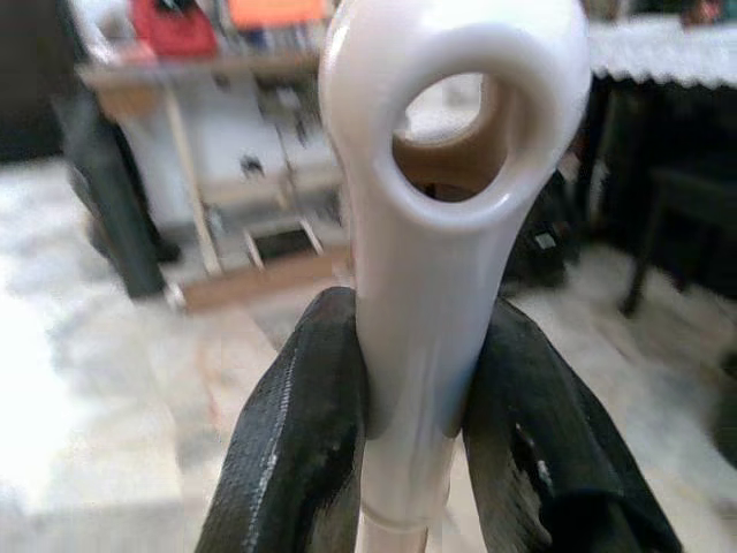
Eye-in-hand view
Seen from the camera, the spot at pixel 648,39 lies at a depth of 1.187 meters.
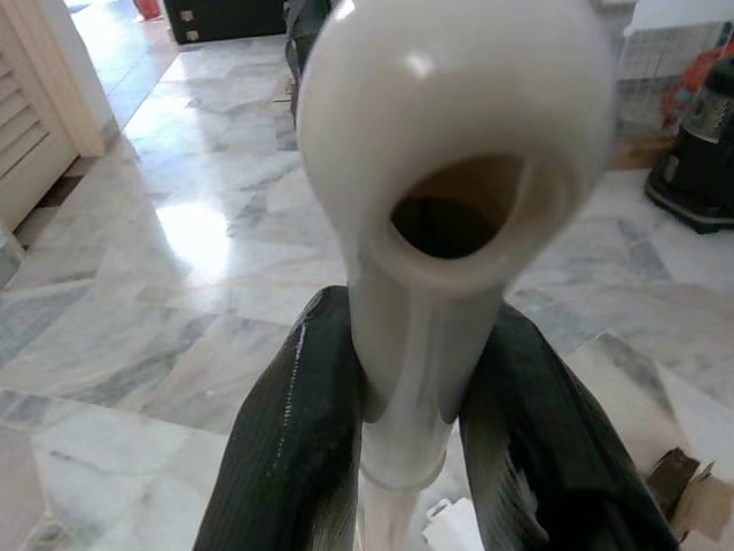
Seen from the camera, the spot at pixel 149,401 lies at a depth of 1.040 meters.
